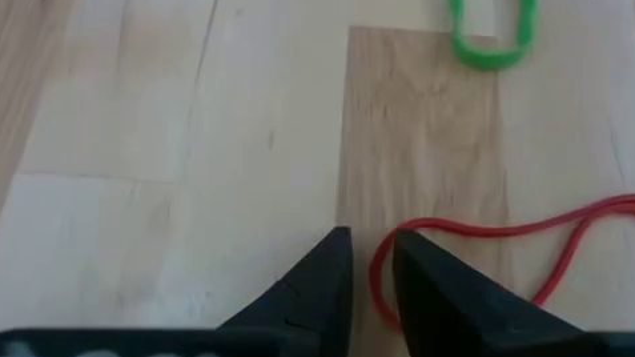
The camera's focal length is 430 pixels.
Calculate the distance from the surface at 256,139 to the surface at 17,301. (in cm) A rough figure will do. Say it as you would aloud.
Seven centimetres.
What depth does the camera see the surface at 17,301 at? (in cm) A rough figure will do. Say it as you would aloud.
Ten centimetres.
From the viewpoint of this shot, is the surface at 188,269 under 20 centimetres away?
Yes.
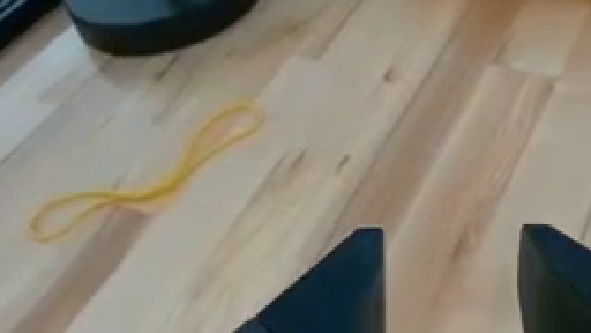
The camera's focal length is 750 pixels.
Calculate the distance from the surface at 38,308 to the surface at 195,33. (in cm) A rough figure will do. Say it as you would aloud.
Twenty-two centimetres.
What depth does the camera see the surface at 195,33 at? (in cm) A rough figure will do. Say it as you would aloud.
Fifty-four centimetres.
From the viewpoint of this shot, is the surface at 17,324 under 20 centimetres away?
No.
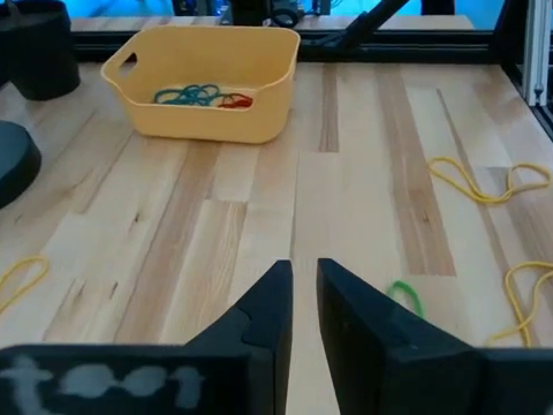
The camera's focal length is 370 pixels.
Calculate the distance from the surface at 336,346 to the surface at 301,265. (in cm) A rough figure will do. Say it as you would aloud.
Twenty-two centimetres.
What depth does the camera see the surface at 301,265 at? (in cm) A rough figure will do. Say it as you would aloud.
Thirty-one centimetres.
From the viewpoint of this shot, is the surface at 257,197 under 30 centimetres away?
No.
